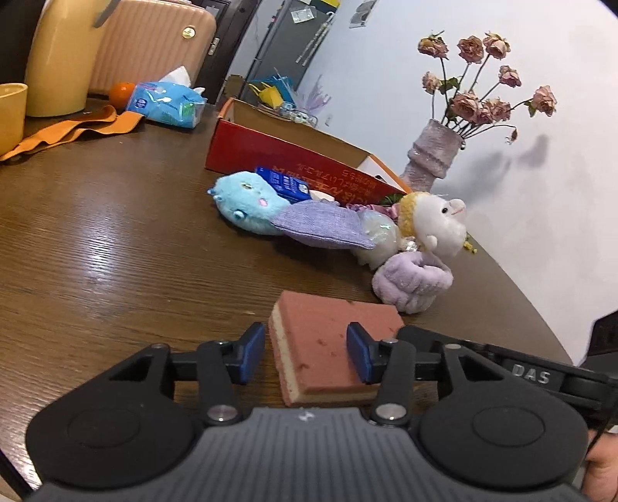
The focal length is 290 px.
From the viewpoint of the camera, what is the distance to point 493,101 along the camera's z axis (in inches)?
22.00

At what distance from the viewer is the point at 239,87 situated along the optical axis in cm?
349.1

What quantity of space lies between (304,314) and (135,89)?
1.549ft

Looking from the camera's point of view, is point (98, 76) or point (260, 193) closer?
point (260, 193)

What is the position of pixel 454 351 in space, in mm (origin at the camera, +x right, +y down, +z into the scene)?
(52, 34, 90)

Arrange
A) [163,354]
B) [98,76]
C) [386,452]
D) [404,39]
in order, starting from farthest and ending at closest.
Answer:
1. [404,39]
2. [98,76]
3. [163,354]
4. [386,452]

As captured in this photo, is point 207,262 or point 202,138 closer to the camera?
point 207,262

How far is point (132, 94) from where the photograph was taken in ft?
1.20

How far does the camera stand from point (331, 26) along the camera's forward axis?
7.534 ft

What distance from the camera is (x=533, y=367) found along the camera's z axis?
0.11 m

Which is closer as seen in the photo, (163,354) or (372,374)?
(163,354)

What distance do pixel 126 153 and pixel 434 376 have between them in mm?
386

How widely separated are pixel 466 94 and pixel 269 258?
24.83 inches

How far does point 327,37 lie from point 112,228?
3137 millimetres

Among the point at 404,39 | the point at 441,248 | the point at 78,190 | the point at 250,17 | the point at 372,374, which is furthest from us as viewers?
the point at 250,17

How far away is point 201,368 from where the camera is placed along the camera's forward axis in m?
0.08

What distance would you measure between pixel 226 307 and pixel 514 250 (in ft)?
2.70

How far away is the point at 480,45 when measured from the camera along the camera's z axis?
0.46 metres

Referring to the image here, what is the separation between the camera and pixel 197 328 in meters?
0.17

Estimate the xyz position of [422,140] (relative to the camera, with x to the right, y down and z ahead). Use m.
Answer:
(0.336, -0.344, 0.751)

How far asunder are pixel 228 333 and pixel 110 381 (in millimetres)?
117

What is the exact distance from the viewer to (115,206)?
0.713 feet

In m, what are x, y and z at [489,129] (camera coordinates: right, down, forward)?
(0.631, -0.446, 0.787)
